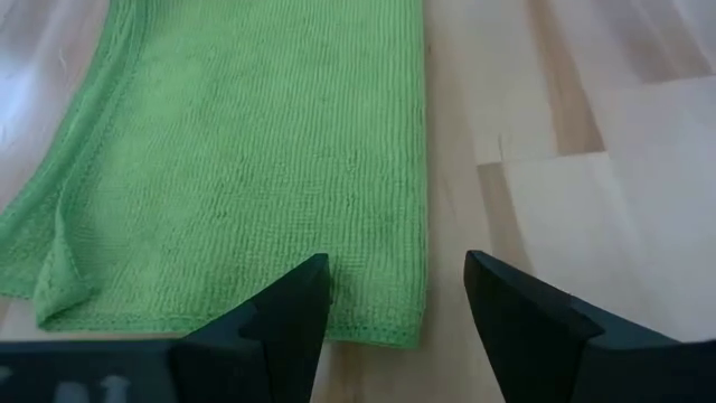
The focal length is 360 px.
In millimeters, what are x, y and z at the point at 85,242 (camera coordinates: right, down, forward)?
(-104, 14, 135)

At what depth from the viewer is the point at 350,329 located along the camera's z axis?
0.355 ft

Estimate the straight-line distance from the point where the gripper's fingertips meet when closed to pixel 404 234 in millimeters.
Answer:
15

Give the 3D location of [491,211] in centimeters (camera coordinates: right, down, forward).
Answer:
(4.4, 0.2, 12.3)

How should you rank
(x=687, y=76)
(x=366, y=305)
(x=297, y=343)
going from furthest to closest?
(x=687, y=76), (x=366, y=305), (x=297, y=343)

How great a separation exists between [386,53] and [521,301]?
0.12 metres

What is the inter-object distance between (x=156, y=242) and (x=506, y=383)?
4.77 inches

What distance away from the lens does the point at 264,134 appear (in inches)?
5.71

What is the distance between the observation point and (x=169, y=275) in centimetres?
12.3

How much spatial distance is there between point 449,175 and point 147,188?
0.386ft

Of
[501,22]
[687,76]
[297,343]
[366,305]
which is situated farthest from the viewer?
[501,22]

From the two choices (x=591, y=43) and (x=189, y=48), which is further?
(x=189, y=48)

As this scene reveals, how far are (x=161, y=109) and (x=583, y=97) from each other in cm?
17.5

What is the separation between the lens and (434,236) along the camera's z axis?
0.12 meters

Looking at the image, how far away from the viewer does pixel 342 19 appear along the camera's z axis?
16.6cm

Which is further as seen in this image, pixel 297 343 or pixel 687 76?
pixel 687 76

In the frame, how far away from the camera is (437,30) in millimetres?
163

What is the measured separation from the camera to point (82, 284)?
0.408ft

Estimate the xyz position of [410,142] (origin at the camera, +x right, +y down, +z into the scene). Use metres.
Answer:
(0.018, -0.023, 0.134)

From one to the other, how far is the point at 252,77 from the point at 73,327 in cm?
11.6

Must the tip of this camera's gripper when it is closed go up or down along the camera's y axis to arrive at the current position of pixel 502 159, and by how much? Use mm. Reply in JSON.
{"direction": "up", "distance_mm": 36}

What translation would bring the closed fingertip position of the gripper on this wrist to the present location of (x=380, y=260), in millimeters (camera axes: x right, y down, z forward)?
(-4, -2, 7)

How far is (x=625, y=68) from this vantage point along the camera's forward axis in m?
0.14

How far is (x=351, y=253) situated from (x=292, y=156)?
46 millimetres

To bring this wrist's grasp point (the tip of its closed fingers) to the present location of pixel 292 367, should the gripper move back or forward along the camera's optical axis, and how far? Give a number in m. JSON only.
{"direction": "back", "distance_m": 0.038}

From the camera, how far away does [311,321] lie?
8.3 cm
